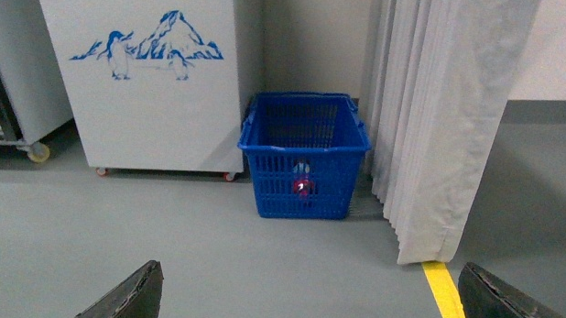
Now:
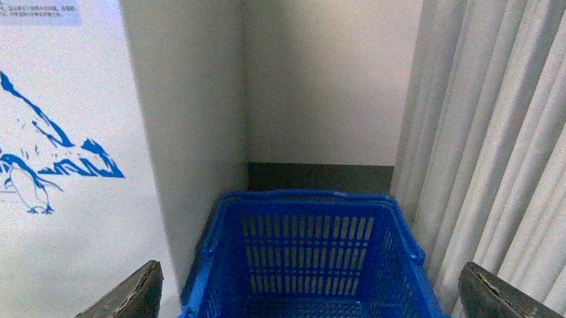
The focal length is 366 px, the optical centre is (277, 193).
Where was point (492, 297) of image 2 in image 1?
on the gripper
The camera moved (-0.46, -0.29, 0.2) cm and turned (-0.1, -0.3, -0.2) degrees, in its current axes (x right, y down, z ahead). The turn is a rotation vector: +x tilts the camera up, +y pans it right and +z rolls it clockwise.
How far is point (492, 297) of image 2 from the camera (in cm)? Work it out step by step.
Same point in image 1: it moves with the camera, so can't triangulate
Depth by eye ≈ 8.5 cm
